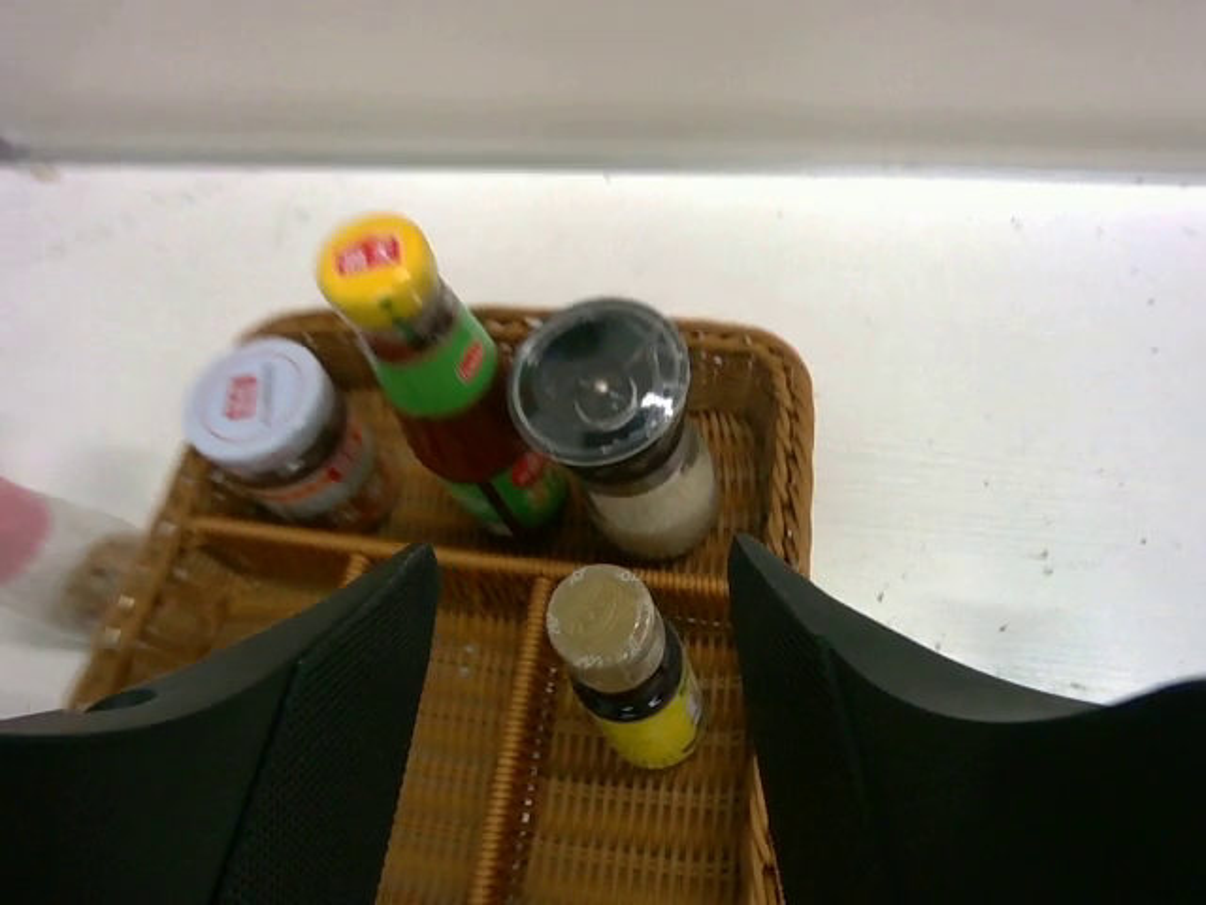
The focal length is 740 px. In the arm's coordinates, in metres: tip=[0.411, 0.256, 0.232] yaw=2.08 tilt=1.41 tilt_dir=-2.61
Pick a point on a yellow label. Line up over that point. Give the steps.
Yellow label: pixel (654, 743)
Where the gripper would land: (614, 627)
Error right in the picture ~ 0.000 m
Error up in the picture ~ -0.014 m
Picture right, in the arm's axes = (cos(yaw), sin(yaw)) = (cos(2.08), sin(2.08)) = (-0.487, 0.873)
Picture up, in the arm's axes = (-sin(yaw), cos(yaw)) = (-0.873, -0.487)
Move = error right * picture right + error up * picture up = 0.000 * (-0.487, 0.873) + (-0.014) * (-0.873, -0.487) = (0.012, 0.007) m
New position = tip + move = (0.411, 0.256) + (0.012, 0.007) = (0.423, 0.263) m
Distance to move = sqrt(0.012**2 + 0.007**2) = 0.014 m
Lined up before moving (within 0.02 m)? 0.014 < 0.02, so yes
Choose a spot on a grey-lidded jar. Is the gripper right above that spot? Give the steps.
Grey-lidded jar: pixel (600, 376)
Where the gripper would land: (614, 627)
Error right in the picture ~ -0.006 m
Error up in the picture ~ 0.090 m
Picture right, in the arm's axes = (cos(yaw), sin(yaw)) = (cos(2.08), sin(2.08)) = (-0.487, 0.873)
Picture up, in the arm's axes = (-sin(yaw), cos(yaw)) = (-0.873, -0.487)
Move = error right * picture right + error up * picture up = -0.006 * (-0.487, 0.873) + 0.090 * (-0.873, -0.487) = (-0.076, -0.049) m
New position = tip + move = (0.411, 0.256) + (-0.076, -0.049) = (0.335, 0.207) m
Distance to move = sqrt((-0.076)**2 + (-0.049)**2) = 0.090 m
Lined up (within 0.02 m)? 0.090 >= 0.02, so no
